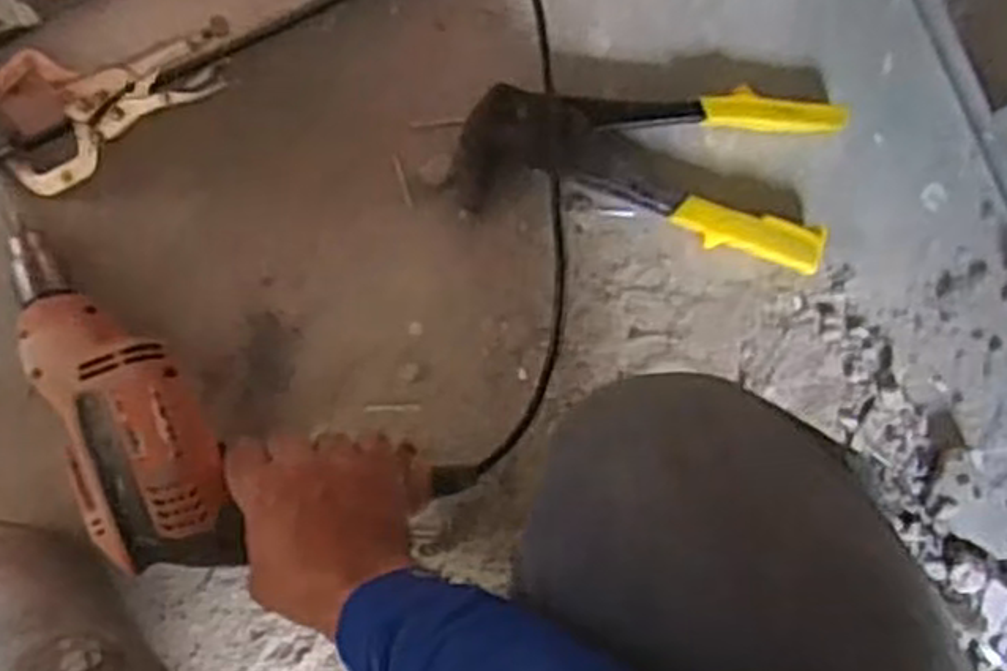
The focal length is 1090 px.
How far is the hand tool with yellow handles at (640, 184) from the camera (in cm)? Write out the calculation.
Edges: (446, 174), (824, 235)
Physical size ≈ 24.1 cm
Size in the image = √((824 − 446)² + (235 − 174)²) = 383 px
Distance = focal length × physical size / size in the image = 1090 × 24.1 / 383 = 68.6 cm
